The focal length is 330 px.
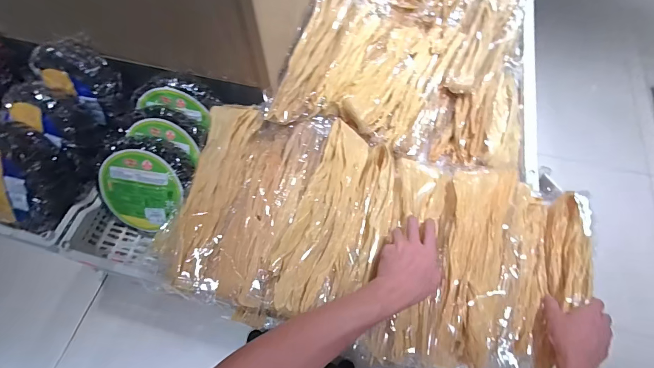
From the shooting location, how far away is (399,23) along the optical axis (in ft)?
2.722

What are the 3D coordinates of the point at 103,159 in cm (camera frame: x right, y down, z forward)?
(-44.0, -4.8, 65.8)

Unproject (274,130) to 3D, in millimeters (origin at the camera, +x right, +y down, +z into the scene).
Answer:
(-107, -111, 691)

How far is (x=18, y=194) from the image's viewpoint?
64.8 cm

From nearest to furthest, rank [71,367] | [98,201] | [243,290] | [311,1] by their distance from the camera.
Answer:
[243,290]
[98,201]
[311,1]
[71,367]

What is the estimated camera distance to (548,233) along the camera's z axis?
2.196ft

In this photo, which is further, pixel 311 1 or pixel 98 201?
pixel 311 1

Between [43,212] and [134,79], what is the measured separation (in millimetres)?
333

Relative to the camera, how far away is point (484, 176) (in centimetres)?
63.2

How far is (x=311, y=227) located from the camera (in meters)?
0.573

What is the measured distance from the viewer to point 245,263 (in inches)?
21.44

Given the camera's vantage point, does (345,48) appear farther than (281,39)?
Yes

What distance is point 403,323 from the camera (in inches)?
21.11

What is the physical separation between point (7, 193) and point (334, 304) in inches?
26.43

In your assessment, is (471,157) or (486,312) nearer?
(486,312)

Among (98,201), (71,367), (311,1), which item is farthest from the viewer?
(71,367)

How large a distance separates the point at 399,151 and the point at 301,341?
1.346 ft

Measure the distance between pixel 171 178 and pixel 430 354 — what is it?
0.554 m

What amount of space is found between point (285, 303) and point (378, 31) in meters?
0.660

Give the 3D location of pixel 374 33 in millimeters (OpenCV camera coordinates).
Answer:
(115, -366, 814)

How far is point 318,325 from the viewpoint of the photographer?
42.3 centimetres

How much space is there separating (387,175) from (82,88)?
67.2 centimetres

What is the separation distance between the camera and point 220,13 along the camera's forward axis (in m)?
0.562
